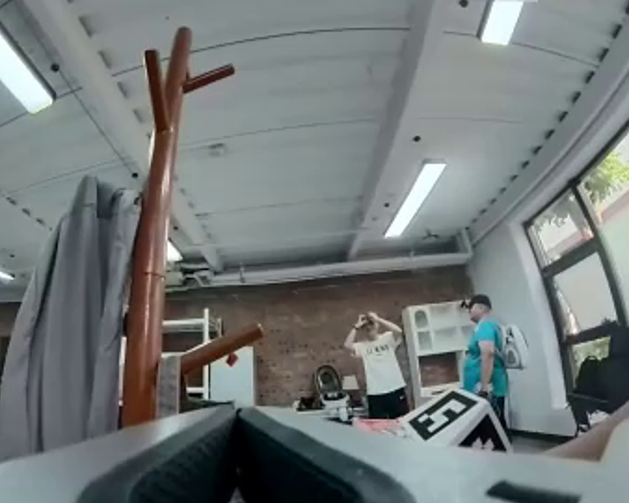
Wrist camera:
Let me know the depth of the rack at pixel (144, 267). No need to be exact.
22 cm
